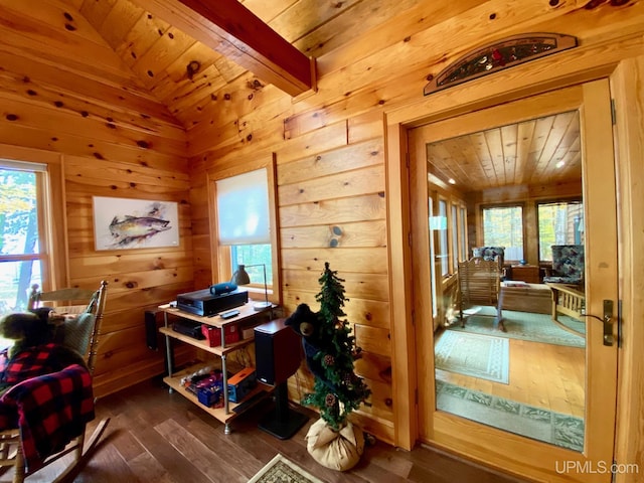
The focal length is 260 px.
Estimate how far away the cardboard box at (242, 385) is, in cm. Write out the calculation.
Edges: (228, 396), (255, 373)
Physical size ≈ 27.0 cm
Size in the image = sqrt((255 - 228)^2 + (396 - 373)^2) = 35 px
Depth = focal length * physical size / size in the image = 260 * 27.0 / 35 = 200.6 cm
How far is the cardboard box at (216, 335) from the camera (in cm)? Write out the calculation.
Edges: (202, 333), (240, 334)
Physical size ≈ 28.1 cm
Size in the image = sqrt((240 - 202)^2 + (334 - 333)^2) = 38 px
Depth = focal length * physical size / size in the image = 260 * 28.1 / 38 = 192.3 cm
